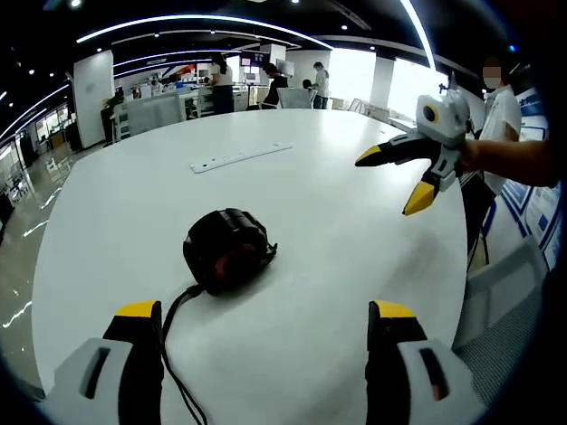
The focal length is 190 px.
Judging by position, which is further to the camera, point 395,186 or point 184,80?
point 184,80

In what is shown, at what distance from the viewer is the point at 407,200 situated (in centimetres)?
41.2

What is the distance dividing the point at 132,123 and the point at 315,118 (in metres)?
1.321

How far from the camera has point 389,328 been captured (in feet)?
0.216

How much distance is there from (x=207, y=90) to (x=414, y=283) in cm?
327.0

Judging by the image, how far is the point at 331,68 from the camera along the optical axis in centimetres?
485.5

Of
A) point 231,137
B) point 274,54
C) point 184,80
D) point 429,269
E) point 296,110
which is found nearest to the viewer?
point 429,269

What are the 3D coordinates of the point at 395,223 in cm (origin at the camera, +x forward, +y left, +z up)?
(33.0, -22.0, -2.1)

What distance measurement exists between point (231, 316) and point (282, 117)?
3.258 feet

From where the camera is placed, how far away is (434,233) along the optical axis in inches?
12.69

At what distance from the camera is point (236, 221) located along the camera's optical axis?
171 millimetres

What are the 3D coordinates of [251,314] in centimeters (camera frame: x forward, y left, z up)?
(18.2, 3.3, -10.8)

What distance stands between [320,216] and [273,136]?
43.9 cm

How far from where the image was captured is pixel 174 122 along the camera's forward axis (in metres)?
1.199

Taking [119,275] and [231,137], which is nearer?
[119,275]

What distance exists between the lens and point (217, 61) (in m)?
2.061

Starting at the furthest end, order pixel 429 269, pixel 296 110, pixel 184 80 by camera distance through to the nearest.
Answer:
pixel 184 80, pixel 296 110, pixel 429 269

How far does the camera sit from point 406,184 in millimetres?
485

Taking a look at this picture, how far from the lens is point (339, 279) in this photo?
8.93 inches

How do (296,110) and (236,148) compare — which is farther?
(296,110)

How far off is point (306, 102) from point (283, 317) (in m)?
1.785

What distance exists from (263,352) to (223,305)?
68mm

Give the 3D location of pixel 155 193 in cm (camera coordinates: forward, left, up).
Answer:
(32.3, 25.7, 4.1)
